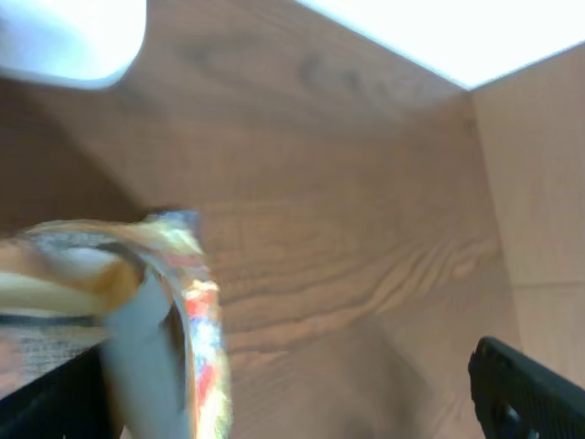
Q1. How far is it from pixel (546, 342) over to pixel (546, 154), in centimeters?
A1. 36.4 cm

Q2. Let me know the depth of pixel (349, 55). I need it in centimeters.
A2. 48.4 cm

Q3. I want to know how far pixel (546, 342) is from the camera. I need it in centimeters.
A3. 75.7 cm

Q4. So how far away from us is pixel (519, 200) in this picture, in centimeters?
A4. 78.5 cm

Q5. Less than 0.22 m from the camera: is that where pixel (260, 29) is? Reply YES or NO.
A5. NO

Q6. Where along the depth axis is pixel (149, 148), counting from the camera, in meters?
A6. 0.268 m

